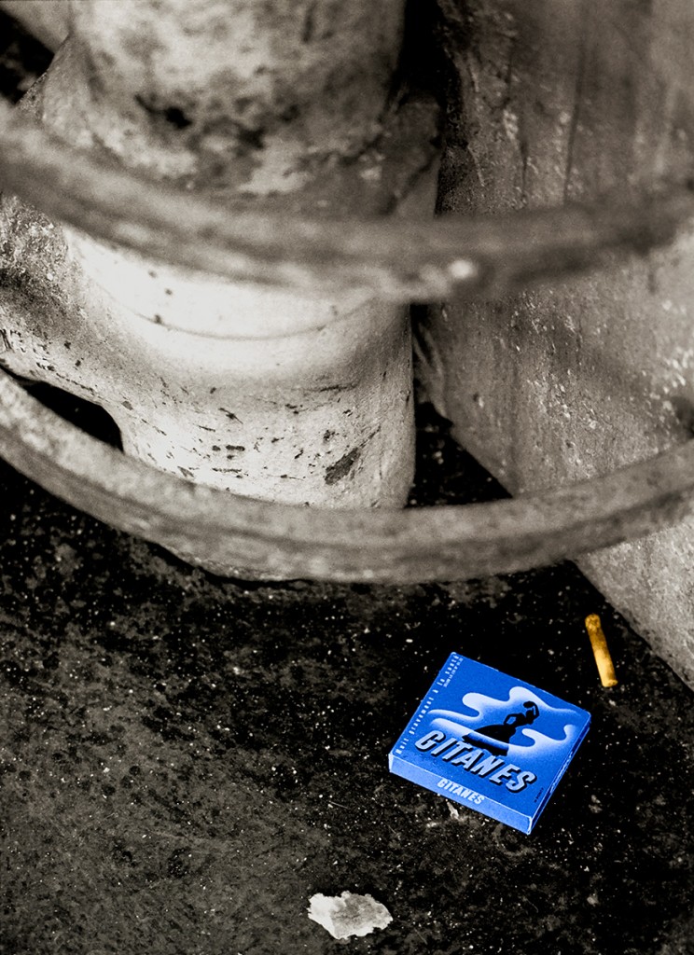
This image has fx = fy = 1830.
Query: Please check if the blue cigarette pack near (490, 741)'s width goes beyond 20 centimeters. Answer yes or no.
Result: no
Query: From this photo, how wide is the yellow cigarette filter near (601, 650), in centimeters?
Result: 0.8 centimeters
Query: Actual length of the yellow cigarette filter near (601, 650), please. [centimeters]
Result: 3.9 centimeters
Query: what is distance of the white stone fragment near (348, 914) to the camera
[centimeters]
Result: 88.7 centimeters
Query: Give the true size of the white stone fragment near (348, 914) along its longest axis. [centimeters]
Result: 4.0 centimeters
